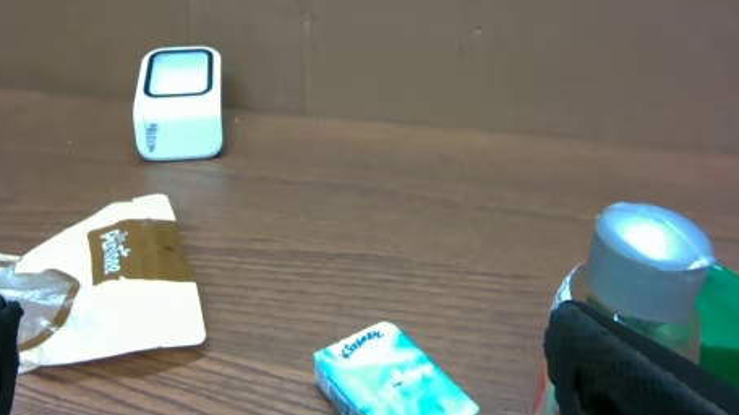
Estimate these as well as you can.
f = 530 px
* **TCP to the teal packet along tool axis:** 4.6 inches
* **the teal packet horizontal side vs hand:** Right
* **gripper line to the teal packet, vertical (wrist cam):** Down 6.1 inches
